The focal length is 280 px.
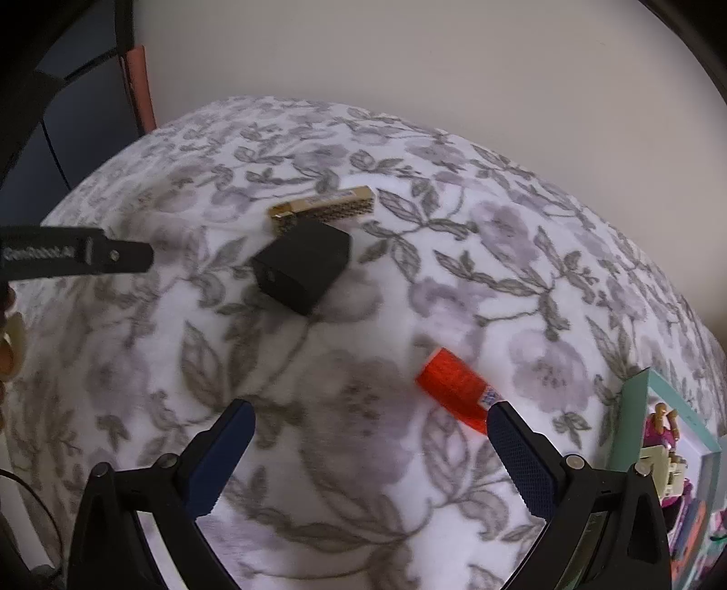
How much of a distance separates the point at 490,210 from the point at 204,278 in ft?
0.810

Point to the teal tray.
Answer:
(636, 409)

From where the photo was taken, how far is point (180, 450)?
11.5 cm

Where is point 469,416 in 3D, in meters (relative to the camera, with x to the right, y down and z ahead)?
(0.049, 0.047, 0.125)

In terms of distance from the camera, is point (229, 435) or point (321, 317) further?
point (321, 317)

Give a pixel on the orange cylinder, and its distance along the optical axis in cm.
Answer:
(455, 386), 12.8 cm

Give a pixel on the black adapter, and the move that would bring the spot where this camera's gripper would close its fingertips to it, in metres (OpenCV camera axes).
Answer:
[302, 266], offset (-0.037, -0.066, 0.019)

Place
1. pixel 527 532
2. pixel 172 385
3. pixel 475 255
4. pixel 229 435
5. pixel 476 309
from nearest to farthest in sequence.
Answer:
pixel 229 435, pixel 527 532, pixel 172 385, pixel 476 309, pixel 475 255

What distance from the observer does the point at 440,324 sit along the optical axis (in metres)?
0.168

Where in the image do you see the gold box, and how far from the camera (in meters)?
(327,207), 0.196 meters

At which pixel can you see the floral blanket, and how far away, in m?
(455, 254), 0.199 m

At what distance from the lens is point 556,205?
0.260 metres

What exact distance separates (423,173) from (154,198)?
0.306m

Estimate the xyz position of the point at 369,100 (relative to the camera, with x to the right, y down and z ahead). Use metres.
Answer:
(0.001, -0.376, 0.372)

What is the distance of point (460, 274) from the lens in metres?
0.189

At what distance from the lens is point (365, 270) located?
186 mm

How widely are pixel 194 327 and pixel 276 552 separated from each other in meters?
0.140

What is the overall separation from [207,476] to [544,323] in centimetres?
21.0

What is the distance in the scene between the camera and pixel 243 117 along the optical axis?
1.176 ft

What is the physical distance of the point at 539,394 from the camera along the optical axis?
146 mm

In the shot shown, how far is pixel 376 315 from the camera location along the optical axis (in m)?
0.168

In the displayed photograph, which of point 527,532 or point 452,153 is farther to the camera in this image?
point 452,153
